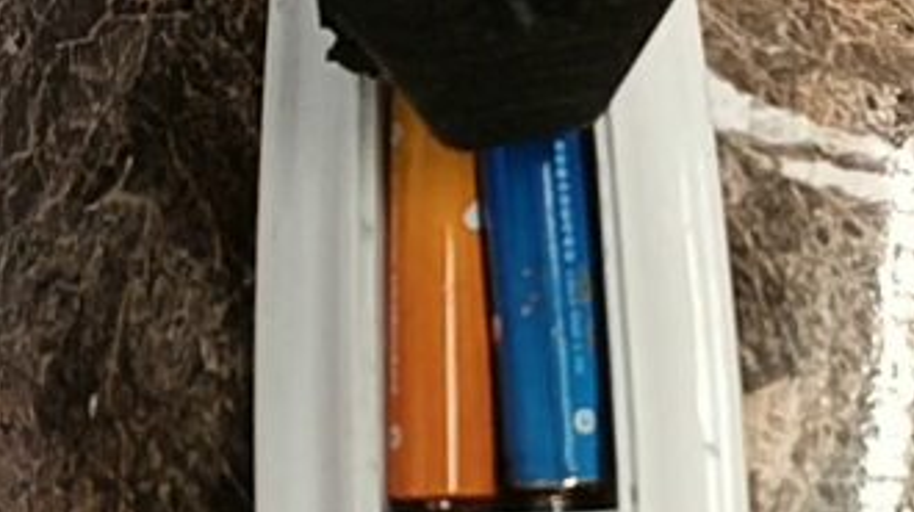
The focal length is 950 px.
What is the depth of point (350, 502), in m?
0.084
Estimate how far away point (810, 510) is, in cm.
10.3
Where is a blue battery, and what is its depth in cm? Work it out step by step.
Position in the image: (541, 239)
Opposite edges: (533, 142), (562, 490)
Apparent size = sqrt((562 - 533)^2 + (490 - 142)^2) = 349 px
Real size ≈ 3.3 cm
Distance from the camera = focal length * real size / apparent size = 950 * 3.3 / 349 = 9.0 cm
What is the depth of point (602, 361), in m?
0.089
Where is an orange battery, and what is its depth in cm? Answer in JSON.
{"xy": [438, 294], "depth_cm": 8.9}
